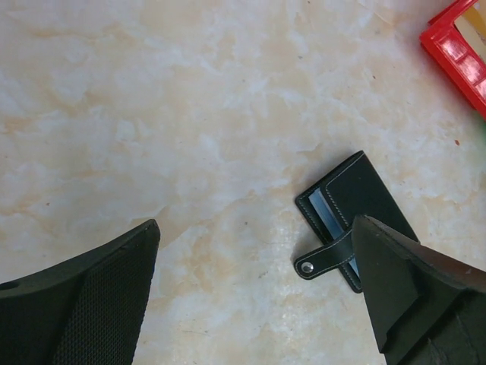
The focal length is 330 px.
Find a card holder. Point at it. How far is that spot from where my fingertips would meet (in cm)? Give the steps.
Where the fingertips would meet: pixel (260, 225), depth ≈ 14.9 cm
Card holder: pixel (350, 194), depth ≈ 28.0 cm
Ahead = object depth - fingertip depth = 28.0 - 14.9 = 13.1 cm
Right of the fingertips ≈ 7.7 cm
Down from the fingertips ≈ -0.9 cm
Total distance = sqrt(ahead^2 + right^2 + down^2) = sqrt(13.1^2 + 7.7^2 + (-0.9)^2) = 15.2 cm
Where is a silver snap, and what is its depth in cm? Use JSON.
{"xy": [307, 266], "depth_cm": 27.1}
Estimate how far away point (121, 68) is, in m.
0.257
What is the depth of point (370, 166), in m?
0.295
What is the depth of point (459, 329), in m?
0.073
